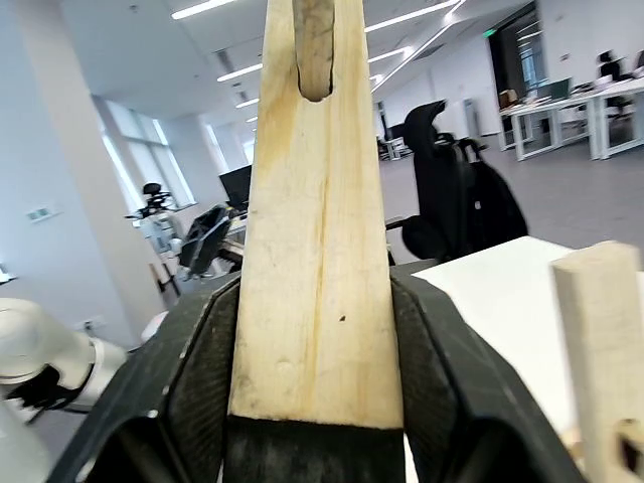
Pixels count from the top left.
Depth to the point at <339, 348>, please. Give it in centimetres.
~7.4 cm.
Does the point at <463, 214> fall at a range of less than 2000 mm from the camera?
Yes.
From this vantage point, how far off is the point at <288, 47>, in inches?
~4.3 in.
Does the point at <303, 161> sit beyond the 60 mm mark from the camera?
Yes.
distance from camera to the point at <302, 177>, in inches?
~3.7 in.
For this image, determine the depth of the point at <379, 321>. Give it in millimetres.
~77 mm.
